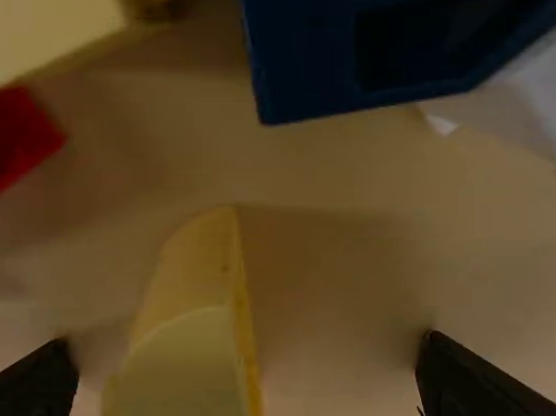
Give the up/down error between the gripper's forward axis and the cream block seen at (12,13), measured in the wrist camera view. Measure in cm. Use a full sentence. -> Aligning the fingers with the cream block seen at (12,13), as seen in the wrist camera, takes a vertical move of 7.2 centimetres up.
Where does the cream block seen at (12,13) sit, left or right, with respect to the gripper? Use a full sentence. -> For alignment with the cream block seen at (12,13), the direction of travel is left.
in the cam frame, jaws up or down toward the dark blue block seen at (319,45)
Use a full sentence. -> To aim directly at the dark blue block seen at (319,45), the end effector must shift, in its own camera frame, up.
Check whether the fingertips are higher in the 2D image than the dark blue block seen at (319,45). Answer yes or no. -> No.
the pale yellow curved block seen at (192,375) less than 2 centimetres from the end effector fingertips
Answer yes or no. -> no
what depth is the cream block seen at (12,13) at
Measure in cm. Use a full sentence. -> The cream block seen at (12,13) has a depth from the camera of 3.8 centimetres.
